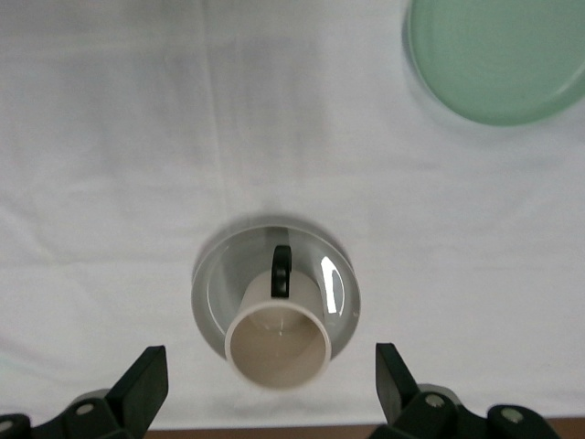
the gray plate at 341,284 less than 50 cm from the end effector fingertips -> yes
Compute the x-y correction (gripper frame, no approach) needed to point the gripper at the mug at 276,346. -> 0.7 cm left / 9.7 cm down
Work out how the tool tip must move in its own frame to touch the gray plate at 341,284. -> 6.3 cm right / 3.4 cm down / 21.4 cm forward
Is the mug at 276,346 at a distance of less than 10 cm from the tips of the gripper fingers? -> no
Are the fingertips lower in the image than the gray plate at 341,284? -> yes
